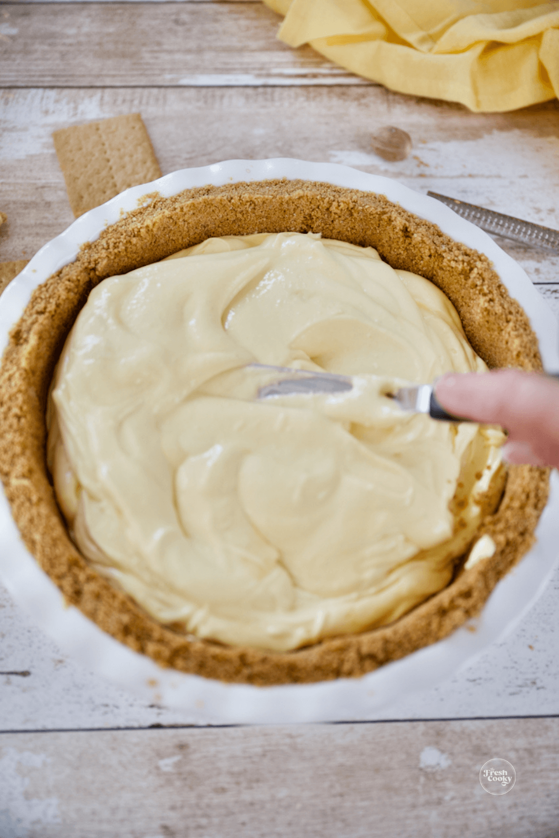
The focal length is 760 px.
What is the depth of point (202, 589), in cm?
33.3
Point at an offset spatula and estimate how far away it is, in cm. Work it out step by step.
Position in the image: (345, 382)
Endpoints: (248, 365), (467, 419)
Size in pixels = sqrt((467 - 248)^2 + (419 - 365)^2) = 226 px
Physical size ≈ 10.8 cm
Distance from the camera = focal length * physical size / size in pixels = 760 * 10.8 / 226 = 36.3 cm
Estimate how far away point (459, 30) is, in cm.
48.2
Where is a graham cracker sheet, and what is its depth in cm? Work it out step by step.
Position in the image: (105, 159)
Endpoints: (64, 179), (148, 138)
Size in pixels = sqrt((148 - 64)^2 + (179 - 138)^2) = 93 px
Physical size ≈ 5.8 cm
Distance from the camera = focal length * physical size / size in pixels = 760 * 5.8 / 93 = 47.4 cm
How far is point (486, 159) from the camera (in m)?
0.49
